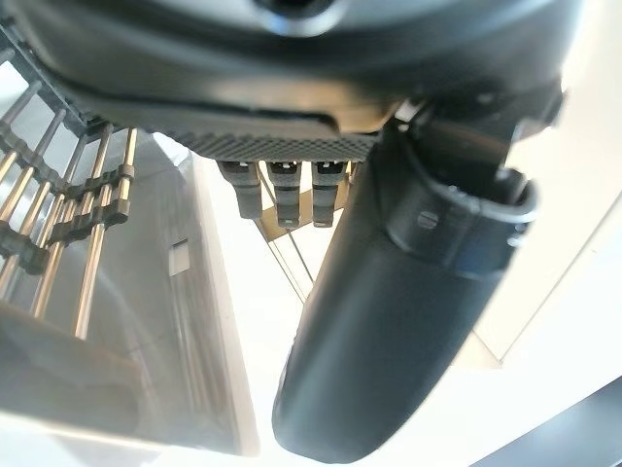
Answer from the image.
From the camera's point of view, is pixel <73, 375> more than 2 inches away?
Yes.
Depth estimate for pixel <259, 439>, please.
About 8.5 inches.
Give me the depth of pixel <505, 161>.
About 2.1 inches.
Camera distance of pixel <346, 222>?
About 2.4 inches.
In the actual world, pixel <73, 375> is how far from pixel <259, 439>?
About 5.8 inches.
